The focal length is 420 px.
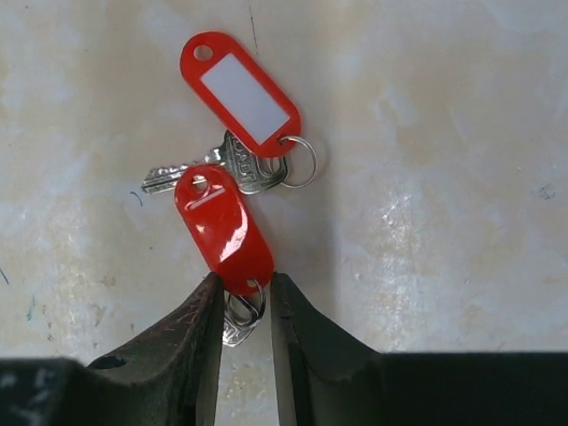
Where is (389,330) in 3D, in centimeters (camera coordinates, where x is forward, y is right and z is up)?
(15.2, 3.8, -4.2)

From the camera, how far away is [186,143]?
0.486 feet

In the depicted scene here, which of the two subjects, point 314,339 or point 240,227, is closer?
point 314,339

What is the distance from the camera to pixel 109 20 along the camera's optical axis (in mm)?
145

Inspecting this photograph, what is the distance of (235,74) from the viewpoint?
0.457ft

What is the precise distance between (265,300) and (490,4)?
0.122 meters

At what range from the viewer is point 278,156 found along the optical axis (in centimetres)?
14.2

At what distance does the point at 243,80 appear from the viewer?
13.9cm

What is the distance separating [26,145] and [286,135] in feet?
0.321

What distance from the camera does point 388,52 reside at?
0.459 feet

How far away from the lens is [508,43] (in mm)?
137

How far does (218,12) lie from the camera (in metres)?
0.142

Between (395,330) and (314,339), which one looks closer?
(314,339)

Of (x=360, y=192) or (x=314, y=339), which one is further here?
(x=360, y=192)

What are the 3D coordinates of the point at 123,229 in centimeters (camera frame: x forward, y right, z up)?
(15.4, -6.0, -0.6)

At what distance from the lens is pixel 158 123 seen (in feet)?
0.485

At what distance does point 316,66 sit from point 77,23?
0.281 feet

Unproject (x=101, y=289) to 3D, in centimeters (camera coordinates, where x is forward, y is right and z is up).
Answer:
(15.7, -7.0, -3.0)

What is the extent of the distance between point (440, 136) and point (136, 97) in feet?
0.345

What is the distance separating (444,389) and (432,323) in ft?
0.415

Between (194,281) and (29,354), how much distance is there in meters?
0.078
